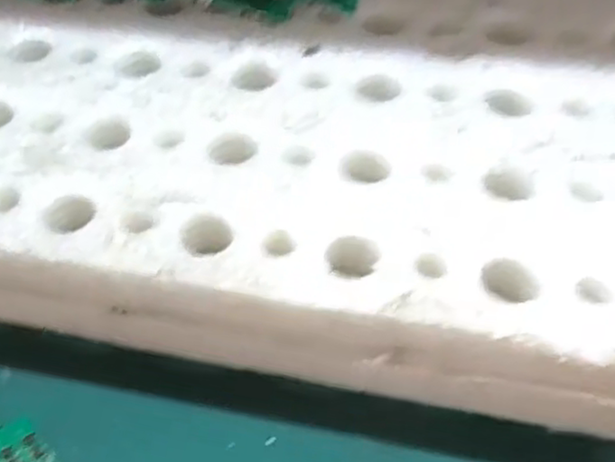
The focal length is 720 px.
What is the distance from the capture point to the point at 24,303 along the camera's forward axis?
36.3 centimetres

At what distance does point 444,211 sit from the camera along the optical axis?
0.366 m

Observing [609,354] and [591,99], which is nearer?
[609,354]

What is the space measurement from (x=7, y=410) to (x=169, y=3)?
0.275 metres

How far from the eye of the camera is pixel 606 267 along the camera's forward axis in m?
0.347

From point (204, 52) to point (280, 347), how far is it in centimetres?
19.5

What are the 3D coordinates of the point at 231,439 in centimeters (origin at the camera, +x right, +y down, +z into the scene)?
(-4.3, 11.8, 39.6)

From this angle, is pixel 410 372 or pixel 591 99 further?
pixel 591 99

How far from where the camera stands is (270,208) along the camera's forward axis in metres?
0.358

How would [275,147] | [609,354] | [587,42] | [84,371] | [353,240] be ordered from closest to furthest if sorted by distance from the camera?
[609,354]
[353,240]
[275,147]
[587,42]
[84,371]

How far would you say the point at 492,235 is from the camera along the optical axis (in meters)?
0.358

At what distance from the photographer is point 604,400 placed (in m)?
0.342

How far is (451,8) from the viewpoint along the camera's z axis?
471 mm

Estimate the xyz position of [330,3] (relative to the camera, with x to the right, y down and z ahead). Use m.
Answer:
(0.012, -0.142, 0.465)

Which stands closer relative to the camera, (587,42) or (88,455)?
(88,455)

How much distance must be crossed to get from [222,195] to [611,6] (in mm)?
271

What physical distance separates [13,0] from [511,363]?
380mm

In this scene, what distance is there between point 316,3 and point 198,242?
0.199 m

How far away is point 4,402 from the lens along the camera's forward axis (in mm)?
396

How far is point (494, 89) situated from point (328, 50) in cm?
9.7

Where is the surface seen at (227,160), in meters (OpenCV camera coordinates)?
(-0.043, -0.037, 0.379)

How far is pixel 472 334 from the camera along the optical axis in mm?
316

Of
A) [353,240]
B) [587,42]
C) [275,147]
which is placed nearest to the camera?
[353,240]
